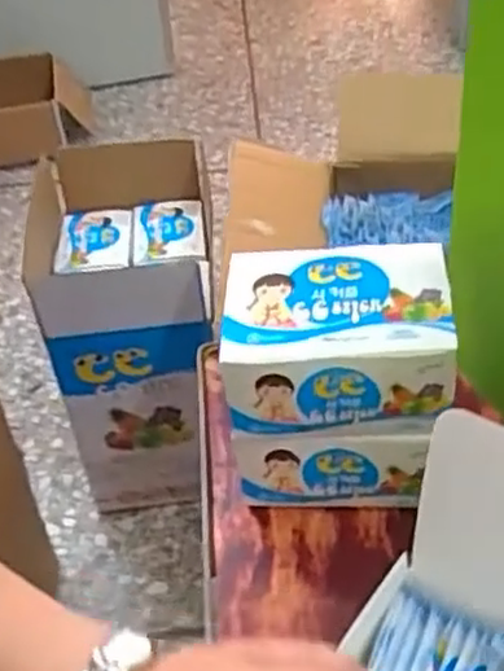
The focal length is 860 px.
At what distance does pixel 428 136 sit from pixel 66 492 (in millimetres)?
801

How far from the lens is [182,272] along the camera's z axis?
3.590 ft

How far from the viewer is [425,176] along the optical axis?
3.551 ft

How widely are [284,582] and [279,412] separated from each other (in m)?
0.118

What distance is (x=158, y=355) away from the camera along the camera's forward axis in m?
1.148

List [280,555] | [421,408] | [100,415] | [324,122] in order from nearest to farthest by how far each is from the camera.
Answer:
[421,408], [280,555], [100,415], [324,122]

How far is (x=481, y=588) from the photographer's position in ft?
1.462

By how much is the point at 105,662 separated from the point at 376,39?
7.192ft

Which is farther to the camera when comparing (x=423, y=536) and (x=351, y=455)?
(x=351, y=455)

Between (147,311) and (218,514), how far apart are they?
1.736 ft

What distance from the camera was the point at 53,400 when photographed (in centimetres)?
153.4

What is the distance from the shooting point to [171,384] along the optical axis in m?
1.176

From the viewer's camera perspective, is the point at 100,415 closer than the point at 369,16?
Yes

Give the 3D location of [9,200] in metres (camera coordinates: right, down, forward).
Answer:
(-0.556, -0.314, 2.072)

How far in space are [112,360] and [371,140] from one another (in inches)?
17.24

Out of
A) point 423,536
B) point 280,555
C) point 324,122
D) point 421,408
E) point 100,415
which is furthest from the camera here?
point 324,122

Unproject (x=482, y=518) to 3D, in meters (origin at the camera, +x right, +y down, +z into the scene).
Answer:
(0.115, 0.091, 0.418)

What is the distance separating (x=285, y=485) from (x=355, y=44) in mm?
1903

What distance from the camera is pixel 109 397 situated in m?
1.204

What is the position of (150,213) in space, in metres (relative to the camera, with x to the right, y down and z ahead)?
(-0.146, -0.180, 1.294)

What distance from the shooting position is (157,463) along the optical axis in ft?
4.192

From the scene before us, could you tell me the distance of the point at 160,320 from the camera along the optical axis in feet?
3.680
